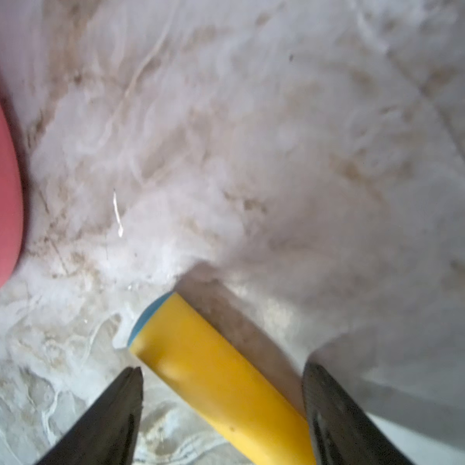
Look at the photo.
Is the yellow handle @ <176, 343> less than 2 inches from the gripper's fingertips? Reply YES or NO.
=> YES.
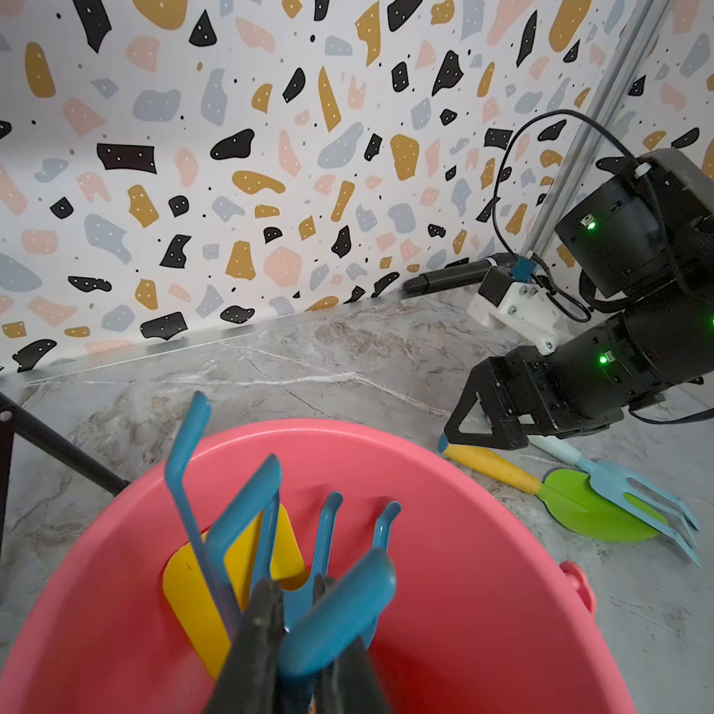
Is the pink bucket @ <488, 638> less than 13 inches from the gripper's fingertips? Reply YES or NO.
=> YES.
